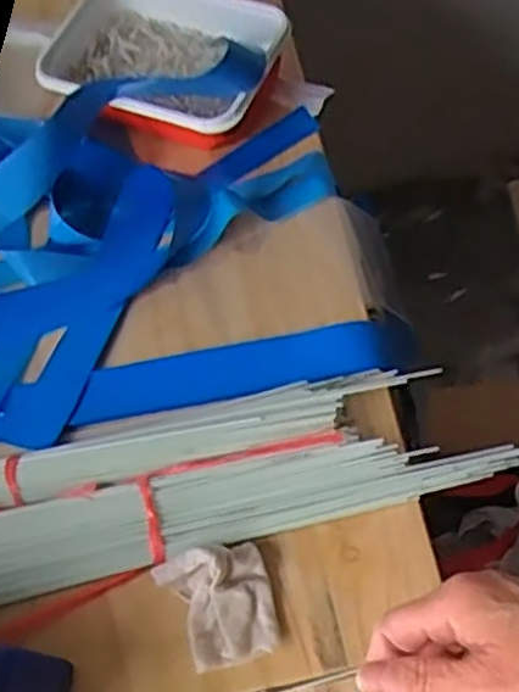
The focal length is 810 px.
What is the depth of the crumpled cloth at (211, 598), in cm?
44.7
